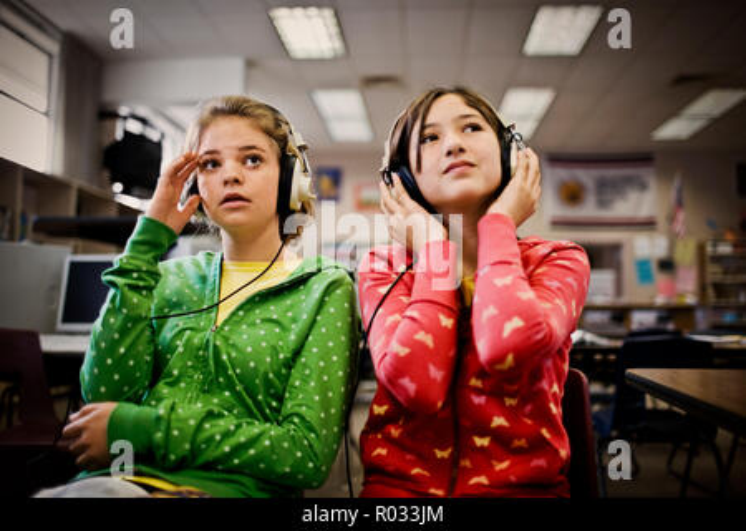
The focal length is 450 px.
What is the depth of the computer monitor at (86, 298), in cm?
209.0
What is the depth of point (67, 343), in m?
1.78
